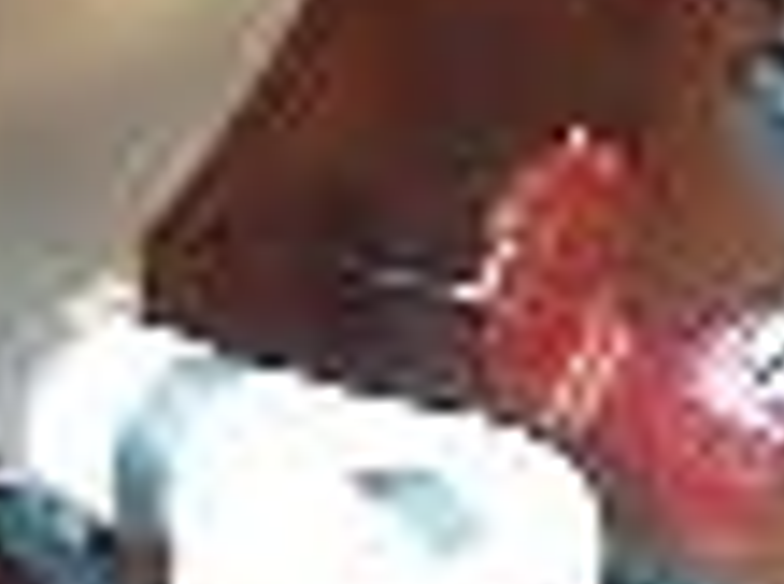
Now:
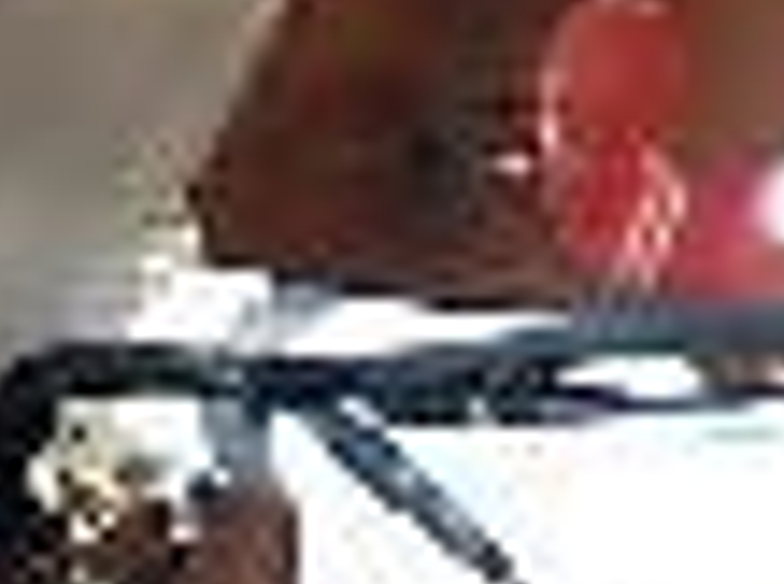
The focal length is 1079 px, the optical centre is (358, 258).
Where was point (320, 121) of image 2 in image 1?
[279, 207]
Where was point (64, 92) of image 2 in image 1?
[41, 139]
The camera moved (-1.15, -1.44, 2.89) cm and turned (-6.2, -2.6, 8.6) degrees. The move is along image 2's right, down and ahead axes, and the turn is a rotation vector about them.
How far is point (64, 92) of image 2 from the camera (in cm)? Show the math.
Same point in image 1: (41, 139)
Lens distortion: too large to triangulate
Depth ≈ 41.6 cm
